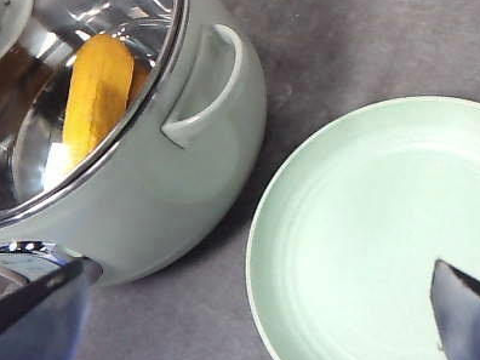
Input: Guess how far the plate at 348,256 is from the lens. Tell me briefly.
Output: I'd estimate 35.2 centimeters.
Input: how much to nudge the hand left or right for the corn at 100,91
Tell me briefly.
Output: 11.6 centimeters left.
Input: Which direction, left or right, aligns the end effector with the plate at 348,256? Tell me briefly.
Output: Right, no doubt.
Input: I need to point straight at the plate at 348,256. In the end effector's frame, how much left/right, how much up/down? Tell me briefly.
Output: Move the gripper 5.7 centimeters right and 10.8 centimeters down.
